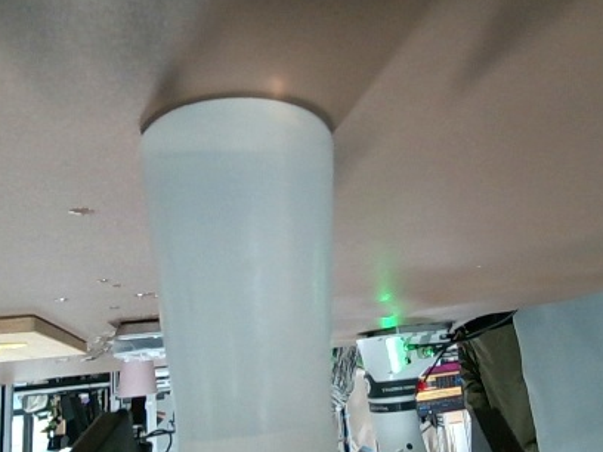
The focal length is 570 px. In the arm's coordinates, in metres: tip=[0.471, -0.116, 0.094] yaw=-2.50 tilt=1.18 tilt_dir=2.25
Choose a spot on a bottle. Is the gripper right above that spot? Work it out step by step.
Bottle: pixel (241, 322)
Spot straight below the gripper: (304, 415)
Error right in the image ≈ -0.017 m
Error up in the image ≈ 0.003 m
Image right, in the arm's axes = (cos(yaw), sin(yaw)) = (cos(-2.50), sin(-2.50)) = (-0.801, -0.598)
Image up, in the arm's axes = (-sin(yaw), cos(yaw)) = (0.598, -0.801)
Move = error right · image right + error up · image up = -0.017 · (-0.801, -0.598) + 0.003 · (0.598, -0.801) = (0.015, 0.008) m
Goal = tip + move = (0.471, -0.116) + (0.015, 0.008) = (0.486, -0.108) m
Distance to move = √(0.015² + 0.008²) = 0.017 m
Lined up (within 0.02 m)? 0.017 < 0.02, so yes
